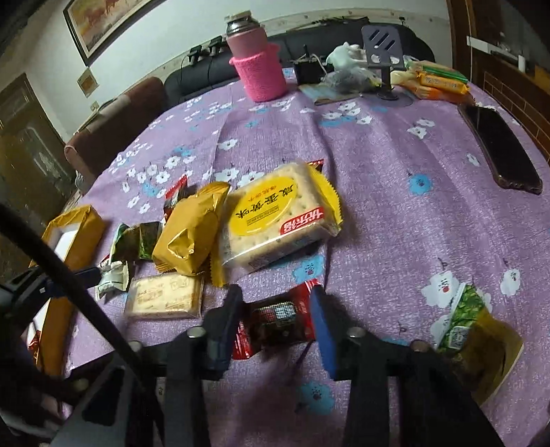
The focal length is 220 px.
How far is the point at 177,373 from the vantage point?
0.166 ft

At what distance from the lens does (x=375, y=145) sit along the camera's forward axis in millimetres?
192

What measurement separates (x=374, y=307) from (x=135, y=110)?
1.740m

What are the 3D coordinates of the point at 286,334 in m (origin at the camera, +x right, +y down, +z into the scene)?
(0.006, 0.059, 0.107)

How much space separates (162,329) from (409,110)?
0.361 meters

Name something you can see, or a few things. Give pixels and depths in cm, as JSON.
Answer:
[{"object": "purple tabletop", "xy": [403, 192], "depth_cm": 15.0}, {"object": "red snack packet", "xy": [276, 320], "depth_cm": 11.0}]

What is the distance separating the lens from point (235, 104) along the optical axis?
395mm

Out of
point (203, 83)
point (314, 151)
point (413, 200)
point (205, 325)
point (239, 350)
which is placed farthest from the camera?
point (203, 83)

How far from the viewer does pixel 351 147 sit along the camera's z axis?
202mm

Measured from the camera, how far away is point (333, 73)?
27.7 centimetres

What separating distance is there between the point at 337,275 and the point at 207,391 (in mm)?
112

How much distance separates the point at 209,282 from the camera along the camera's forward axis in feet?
0.502

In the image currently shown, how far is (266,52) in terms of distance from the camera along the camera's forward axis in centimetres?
28.3

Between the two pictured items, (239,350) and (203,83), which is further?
(203,83)

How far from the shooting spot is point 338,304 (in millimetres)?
119

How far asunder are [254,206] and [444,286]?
14.0 centimetres

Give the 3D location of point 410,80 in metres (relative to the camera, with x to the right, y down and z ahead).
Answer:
(0.218, -0.236, 0.250)

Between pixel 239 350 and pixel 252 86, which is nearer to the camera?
pixel 239 350
